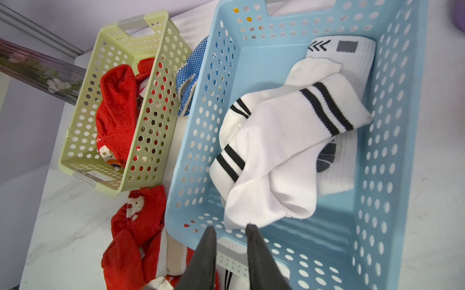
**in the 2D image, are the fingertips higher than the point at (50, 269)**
Yes.

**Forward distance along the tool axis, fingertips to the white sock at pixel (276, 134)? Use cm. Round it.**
10 cm.

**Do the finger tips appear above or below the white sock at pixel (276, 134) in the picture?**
Below.

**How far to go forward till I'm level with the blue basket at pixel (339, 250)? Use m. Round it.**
0.06 m.

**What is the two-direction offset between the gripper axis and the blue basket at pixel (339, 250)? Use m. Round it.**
Right 0.13 m, down 0.10 m.

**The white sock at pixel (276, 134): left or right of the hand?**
Right.

